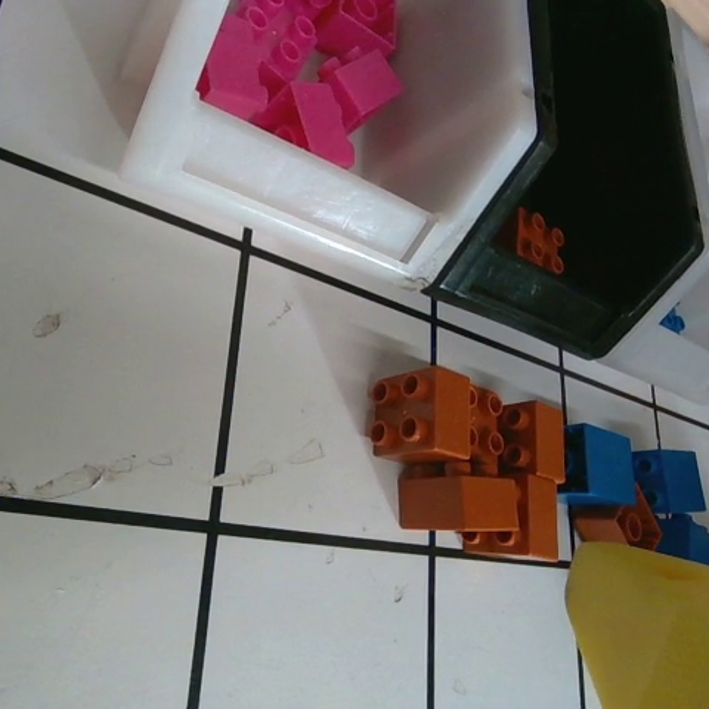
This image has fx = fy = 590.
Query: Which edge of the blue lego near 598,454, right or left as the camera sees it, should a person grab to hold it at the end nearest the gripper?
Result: left
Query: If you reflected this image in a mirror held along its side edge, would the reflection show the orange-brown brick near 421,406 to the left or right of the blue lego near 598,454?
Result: right
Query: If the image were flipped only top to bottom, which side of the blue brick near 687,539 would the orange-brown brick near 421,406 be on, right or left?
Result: left
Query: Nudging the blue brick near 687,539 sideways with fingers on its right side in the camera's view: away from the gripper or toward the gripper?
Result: toward the gripper
